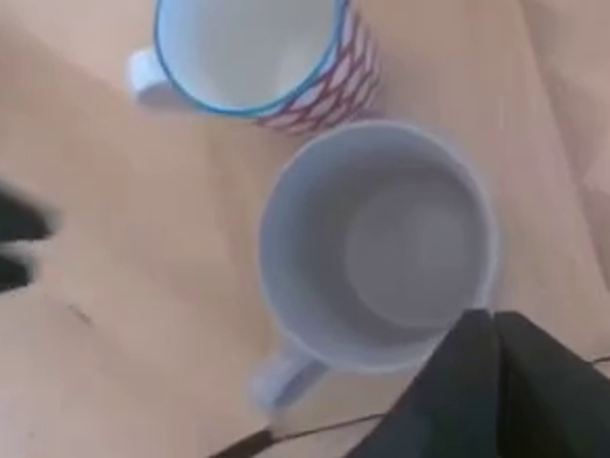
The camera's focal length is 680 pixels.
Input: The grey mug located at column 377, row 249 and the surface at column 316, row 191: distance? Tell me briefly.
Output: Best guess: 60 mm.
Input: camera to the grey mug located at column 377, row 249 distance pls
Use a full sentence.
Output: The camera is 370 mm from the grey mug located at column 377, row 249.
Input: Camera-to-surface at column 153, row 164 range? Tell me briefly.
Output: The surface at column 153, row 164 sits about 483 mm away.
